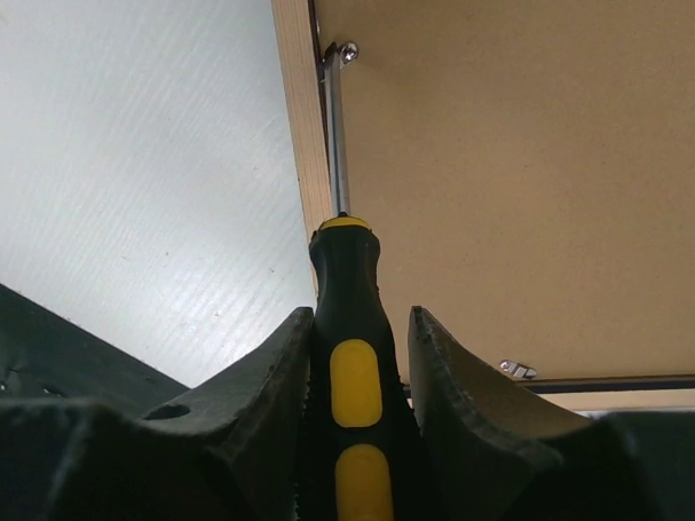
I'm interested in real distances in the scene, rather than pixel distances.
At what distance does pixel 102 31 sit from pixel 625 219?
27.0 cm

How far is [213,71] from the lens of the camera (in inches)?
9.11

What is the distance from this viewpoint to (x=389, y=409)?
0.112 m

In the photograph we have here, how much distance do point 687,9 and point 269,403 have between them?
0.233 metres

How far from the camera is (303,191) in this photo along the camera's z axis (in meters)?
0.247

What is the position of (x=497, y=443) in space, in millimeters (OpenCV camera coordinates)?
(17, 20, 54)

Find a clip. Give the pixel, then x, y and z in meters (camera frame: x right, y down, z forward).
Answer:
(342, 54), at (-0.002, -0.093, 0.217)

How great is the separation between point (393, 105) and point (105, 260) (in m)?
0.188

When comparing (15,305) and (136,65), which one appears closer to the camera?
(136,65)

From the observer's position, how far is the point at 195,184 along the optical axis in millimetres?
261

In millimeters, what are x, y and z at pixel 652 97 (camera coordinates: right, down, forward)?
(138, -74, 216)

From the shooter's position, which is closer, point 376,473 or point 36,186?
point 376,473

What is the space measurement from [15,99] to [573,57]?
26.6 centimetres

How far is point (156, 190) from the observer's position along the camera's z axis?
10.40 inches

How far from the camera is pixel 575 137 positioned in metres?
0.227

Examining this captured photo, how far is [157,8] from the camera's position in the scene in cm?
22.0

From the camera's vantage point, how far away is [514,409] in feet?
0.238

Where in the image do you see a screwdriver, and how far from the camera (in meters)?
(352, 370), 0.114 meters

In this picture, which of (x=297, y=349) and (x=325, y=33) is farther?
(x=325, y=33)
